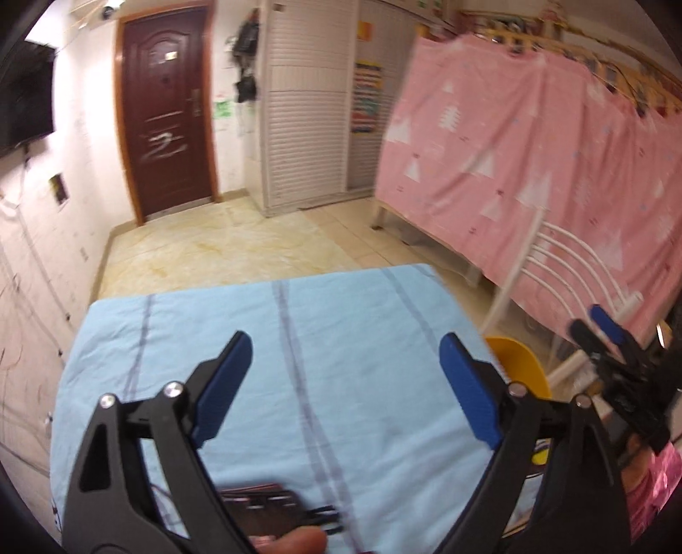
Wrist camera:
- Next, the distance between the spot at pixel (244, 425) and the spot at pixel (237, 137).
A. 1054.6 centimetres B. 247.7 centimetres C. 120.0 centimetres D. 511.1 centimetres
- B. 247.7 centimetres
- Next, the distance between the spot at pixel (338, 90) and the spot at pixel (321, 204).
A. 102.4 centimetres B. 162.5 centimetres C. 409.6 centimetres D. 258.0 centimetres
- A. 102.4 centimetres
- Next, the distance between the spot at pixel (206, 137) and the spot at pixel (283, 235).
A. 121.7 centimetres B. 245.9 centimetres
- A. 121.7 centimetres
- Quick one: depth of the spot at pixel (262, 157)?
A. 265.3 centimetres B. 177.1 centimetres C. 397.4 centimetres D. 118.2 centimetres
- B. 177.1 centimetres
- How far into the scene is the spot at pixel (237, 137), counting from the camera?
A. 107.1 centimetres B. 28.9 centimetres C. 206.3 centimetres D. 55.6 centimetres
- C. 206.3 centimetres
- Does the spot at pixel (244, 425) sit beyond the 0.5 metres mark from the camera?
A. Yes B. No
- B. No
